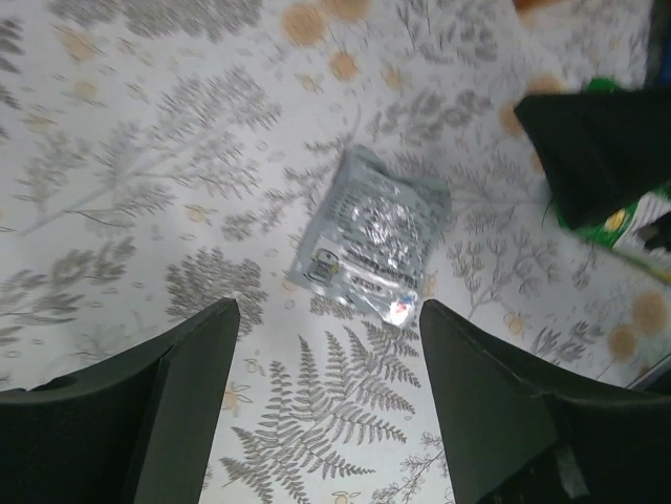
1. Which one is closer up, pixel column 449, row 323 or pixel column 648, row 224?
pixel column 449, row 323
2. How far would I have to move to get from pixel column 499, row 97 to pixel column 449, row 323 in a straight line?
268 mm
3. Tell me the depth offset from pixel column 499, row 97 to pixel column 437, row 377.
-194 mm
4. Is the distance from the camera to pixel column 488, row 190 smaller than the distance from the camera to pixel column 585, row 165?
no
